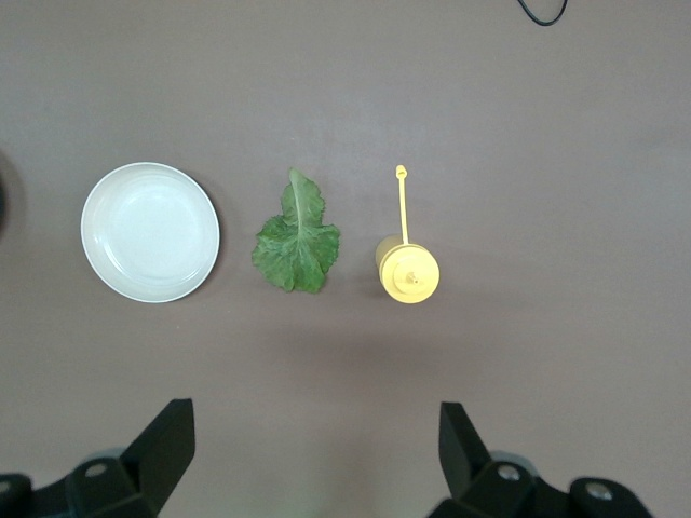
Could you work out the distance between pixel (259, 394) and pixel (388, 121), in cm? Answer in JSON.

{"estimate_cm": 44.7}

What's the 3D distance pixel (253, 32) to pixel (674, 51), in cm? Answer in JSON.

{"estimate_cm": 57.2}

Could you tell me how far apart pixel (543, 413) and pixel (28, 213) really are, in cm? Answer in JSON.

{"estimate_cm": 82.8}

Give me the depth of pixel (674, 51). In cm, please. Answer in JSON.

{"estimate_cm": 56.0}

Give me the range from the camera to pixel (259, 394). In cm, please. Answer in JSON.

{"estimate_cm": 63.9}

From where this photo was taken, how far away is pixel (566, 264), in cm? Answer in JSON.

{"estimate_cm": 60.2}

